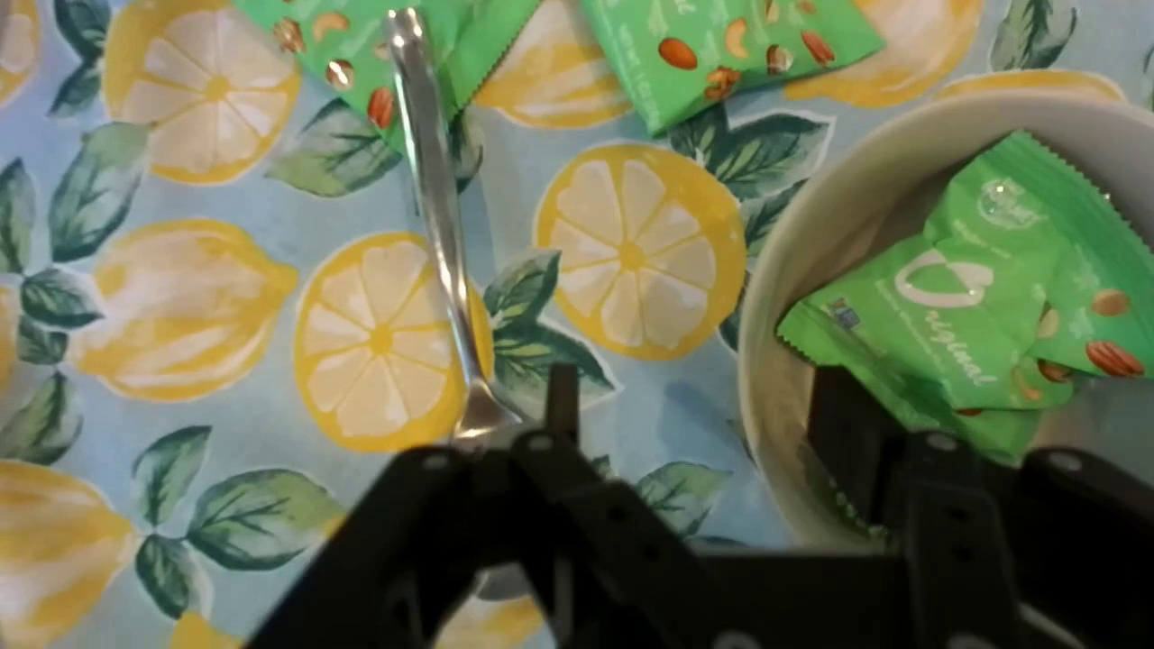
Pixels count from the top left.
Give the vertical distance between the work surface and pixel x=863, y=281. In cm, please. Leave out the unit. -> 3
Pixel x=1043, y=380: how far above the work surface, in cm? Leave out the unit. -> 2
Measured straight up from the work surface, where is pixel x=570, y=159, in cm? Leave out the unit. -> 0
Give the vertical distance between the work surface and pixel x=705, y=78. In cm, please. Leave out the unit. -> 2
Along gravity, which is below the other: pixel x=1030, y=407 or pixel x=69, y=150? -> pixel x=69, y=150
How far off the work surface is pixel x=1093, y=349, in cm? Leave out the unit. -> 3
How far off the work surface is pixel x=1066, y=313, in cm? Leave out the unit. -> 3
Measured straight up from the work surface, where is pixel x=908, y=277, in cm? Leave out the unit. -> 3
